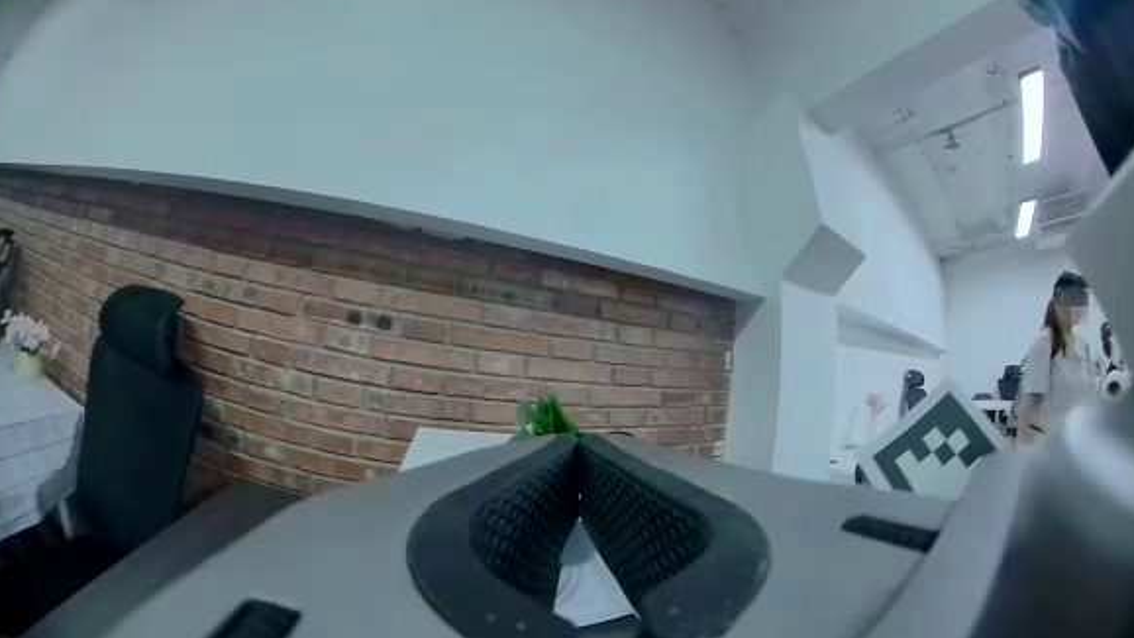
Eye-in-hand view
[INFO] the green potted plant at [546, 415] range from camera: 16.2 in
